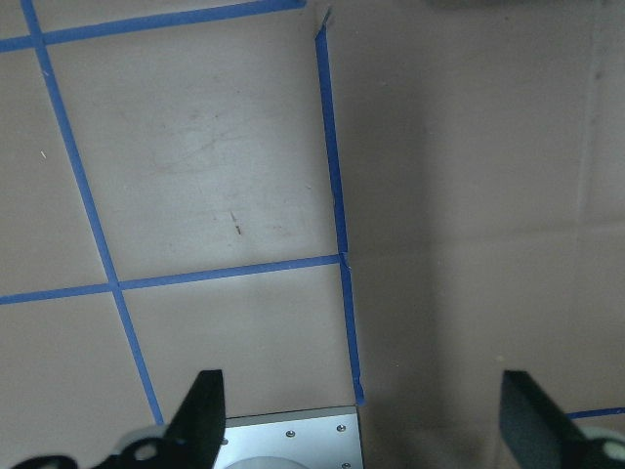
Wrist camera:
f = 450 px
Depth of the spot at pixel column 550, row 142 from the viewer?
42.5 centimetres

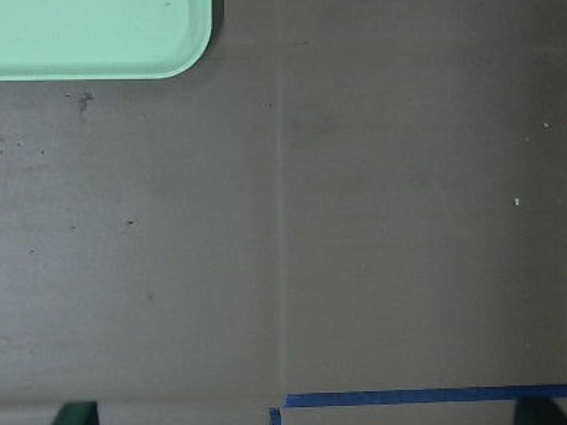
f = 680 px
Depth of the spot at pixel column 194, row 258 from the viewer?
44.6 centimetres

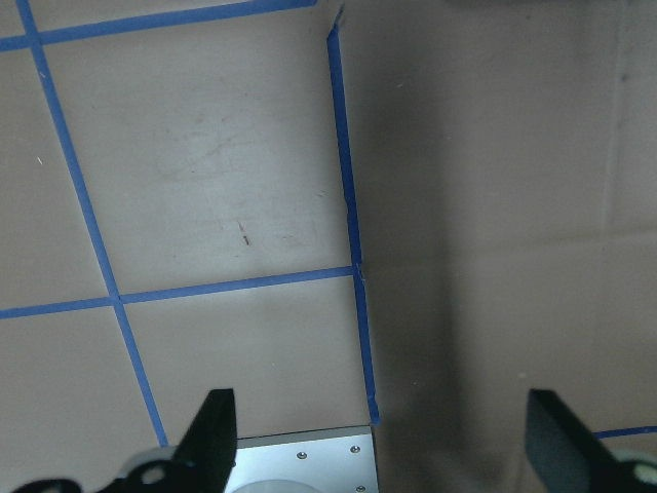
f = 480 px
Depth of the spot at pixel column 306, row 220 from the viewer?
44.3 centimetres

